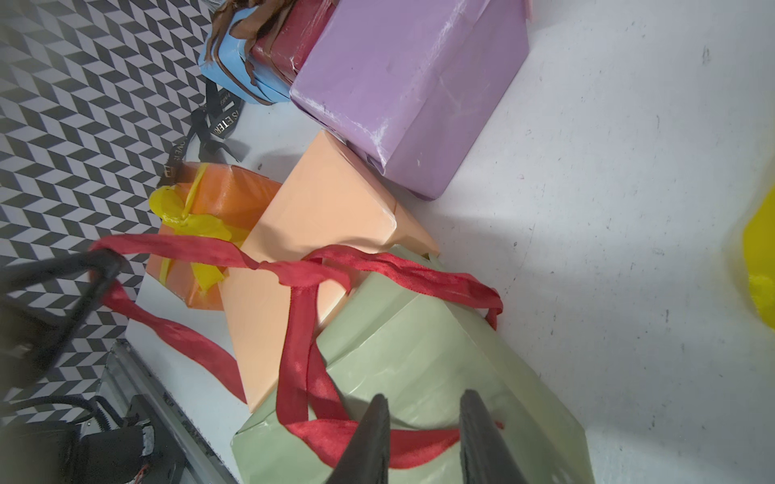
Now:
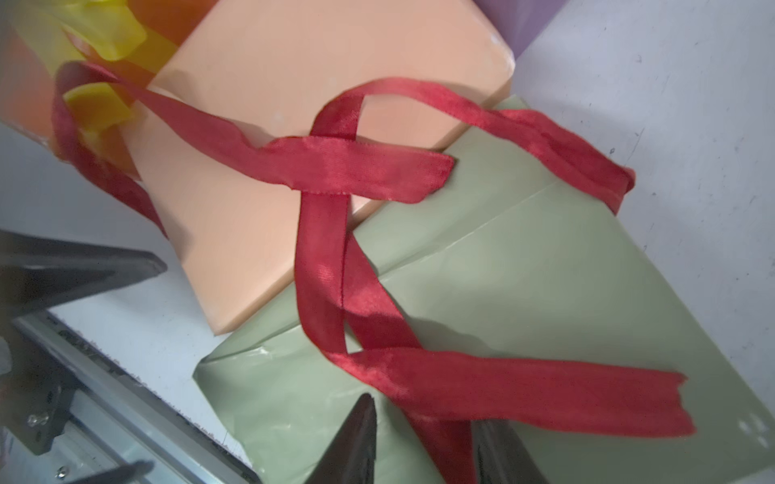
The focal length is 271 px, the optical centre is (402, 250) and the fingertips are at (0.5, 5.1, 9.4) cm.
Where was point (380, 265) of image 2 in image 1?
[328, 359]
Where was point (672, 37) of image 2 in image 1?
[543, 157]
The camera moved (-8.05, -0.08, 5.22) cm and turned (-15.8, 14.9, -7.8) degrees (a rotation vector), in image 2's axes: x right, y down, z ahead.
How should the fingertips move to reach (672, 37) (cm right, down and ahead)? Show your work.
In image 1: (543, 157)
Lens distortion: small
Corrected for the turn = (543, 157) rotated by (15.8, -14.9, 7.8) degrees = (490, 95)
Shift in x = 490 − 672 = -182 px
Pixels from centre = 490 − 402 = 88 px
Depth = (focal length × move right − pixels from centre × move ahead) / shift = (271 × (-8.05) − 88 × 5.22) / (-182) = (-2181.55 − 459.36) / (-182) = -2640.91 / (-182) = 14.5 cm
Right of the camera ≈ 14.4 cm
Down from the camera ≈ -10.7 cm
From the fingertips = (right, down, depth) − fingertips = (14.4, -10.7, 14.5) − (0.5, 5.1, 9.4) = (13.9, -15.8, 5.1) cm
Is that point where the fingertips would close? no
